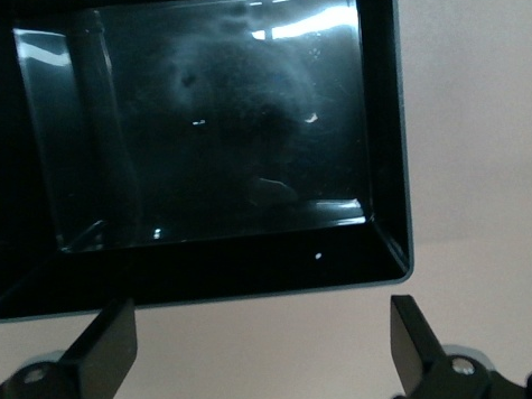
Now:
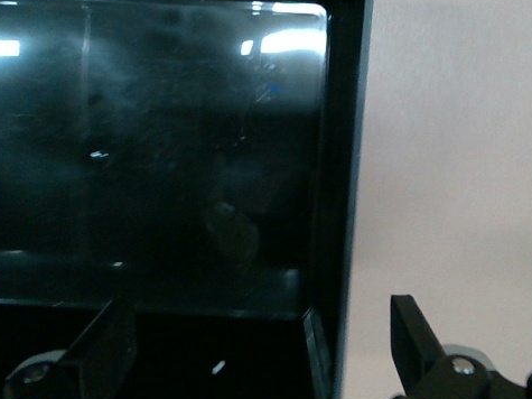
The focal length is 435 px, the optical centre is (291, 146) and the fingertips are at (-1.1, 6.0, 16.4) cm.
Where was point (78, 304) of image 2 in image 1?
[200, 238]
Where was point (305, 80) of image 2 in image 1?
[344, 40]
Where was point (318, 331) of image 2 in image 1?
[384, 229]
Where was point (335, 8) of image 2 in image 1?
out of view
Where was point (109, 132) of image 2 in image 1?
[204, 104]
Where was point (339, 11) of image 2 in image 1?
out of view
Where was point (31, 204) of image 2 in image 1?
[154, 167]
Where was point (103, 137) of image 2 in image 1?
[201, 108]
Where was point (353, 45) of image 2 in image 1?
[382, 10]
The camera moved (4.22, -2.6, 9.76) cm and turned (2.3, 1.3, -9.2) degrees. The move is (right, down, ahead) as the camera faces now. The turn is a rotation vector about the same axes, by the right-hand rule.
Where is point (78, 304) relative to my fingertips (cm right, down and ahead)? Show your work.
Same point in image 1: (200, 238)
Lens distortion: small
With the camera's turn undone = (200, 238) rotated by (-2.3, -1.3, 9.2) degrees = (174, 240)
Disparity in x = 174 − 78 = 96 px
Pixels from centre = 174 − 291 = -117 px
Depth = (focal length × move right − pixels from centre × move ahead) / disparity = (435 × 4.22 − (-117) × 9.76) / 96 = (1835.7 − (-1141.92)) / 96 = 2977.62 / 96 = 31.0 cm
Right of the camera ≈ -15.3 cm
Down from the camera ≈ 11.4 cm
Offset = (right, down, depth) − fingertips = (-15.3, 11.4, 31.0) − (-1.1, 6.0, 16.4) = (-14.2, 5.4, 14.6) cm
If I closed now, would that point be between the fingertips? no
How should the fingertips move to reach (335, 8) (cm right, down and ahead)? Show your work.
Same point in image 1: out of view, so can't triangulate
Depth by eye ≈ 26.7 cm
Right of the camera = (x − centre x) × depth / focal length = (335 − 291) × 26.7 / 435 = 2.7 cm
Down from the camera = (y − centre y) × depth / focal length = (8 − 146) × 26.7 / 435 = -8.5 cm
Offset = (right, down, depth) − fingertips = (2.7, -8.5, 26.7) − (-1.1, 6.0, 16.4) = (3.8, -14.5, 10.3) cm
If I closed now, would that point be between the fingertips? no
